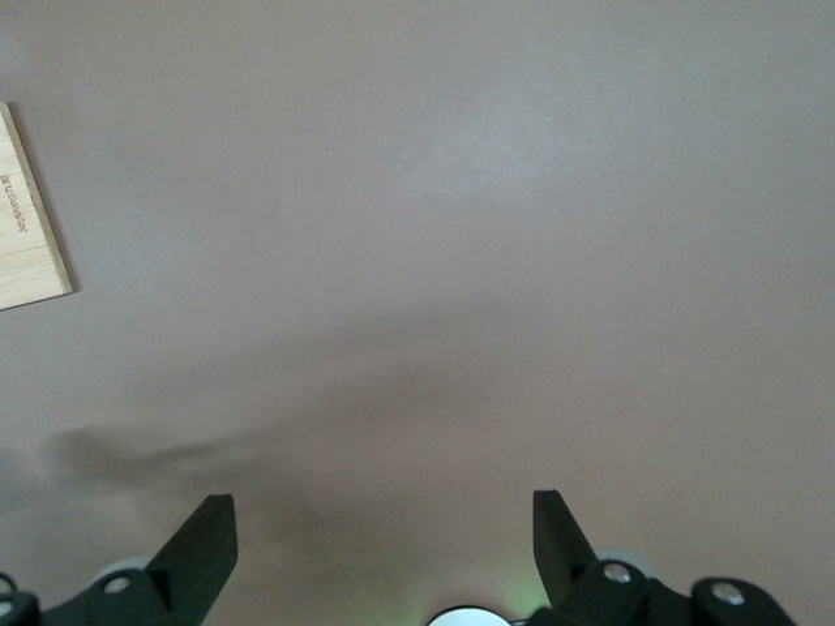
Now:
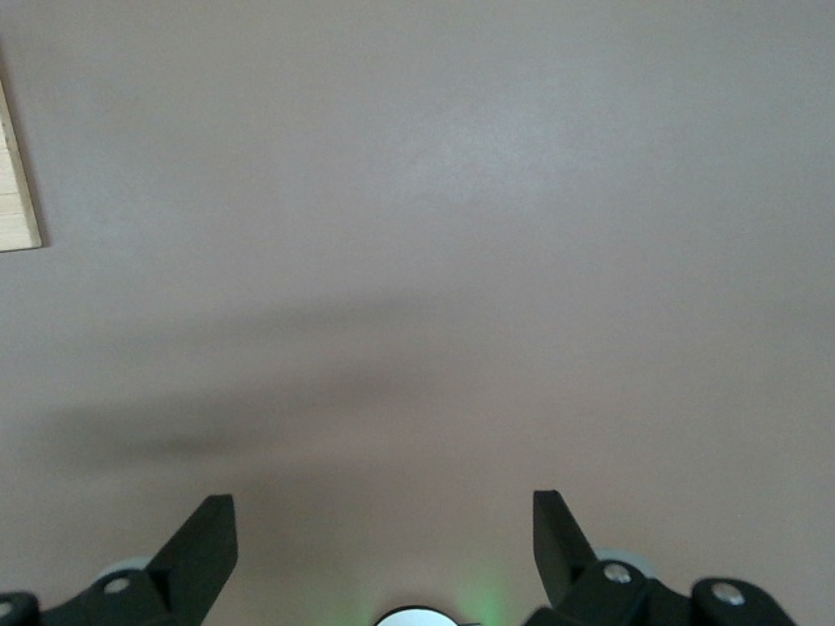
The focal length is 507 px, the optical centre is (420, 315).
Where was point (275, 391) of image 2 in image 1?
[302, 406]
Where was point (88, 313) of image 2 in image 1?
[120, 350]
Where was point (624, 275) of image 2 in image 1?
[633, 253]
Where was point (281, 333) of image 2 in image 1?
[301, 348]
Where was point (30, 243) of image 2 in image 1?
[62, 290]
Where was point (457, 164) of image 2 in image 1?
[451, 164]
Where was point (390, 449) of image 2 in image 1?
[420, 451]
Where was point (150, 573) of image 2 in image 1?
on the gripper
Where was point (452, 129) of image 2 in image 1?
[442, 131]
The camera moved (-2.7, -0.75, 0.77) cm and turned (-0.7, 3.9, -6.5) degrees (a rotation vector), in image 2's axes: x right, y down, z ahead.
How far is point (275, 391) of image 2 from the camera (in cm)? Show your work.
Match in image 1: (302, 406)
Lens distortion: small
Without the rotation = (302, 406) rotated by (0.7, -3.9, 6.5) degrees = (256, 385)
Shift in x = 256 − 275 = -19 px
Pixels from centre = 256 − 420 = -164 px
Depth = (focal length × move right − pixels from centre × move ahead) ÷ shift = (507 × (-2.7) − (-164) × 0.77) ÷ (-19) = (-1368.9 − (-126.28)) ÷ (-19) = -1242.62 ÷ (-19) = 65.4 cm
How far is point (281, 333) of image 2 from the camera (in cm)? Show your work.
Match in image 1: (301, 348)
Lens distortion: small
Without the rotation = (301, 348) rotated by (0.7, -3.9, 6.5) degrees = (261, 326)
Shift in x = 261 − 281 = -20 px
Pixels from centre = 261 − 420 = -159 px
Depth = (focal length × move right − pixels from centre × move ahead) ÷ shift = (507 × (-2.7) − (-159) × 0.77) ÷ (-20) = (-1368.9 − (-122.43)) ÷ (-20) = -1246.47 ÷ (-20) = 62.3 cm
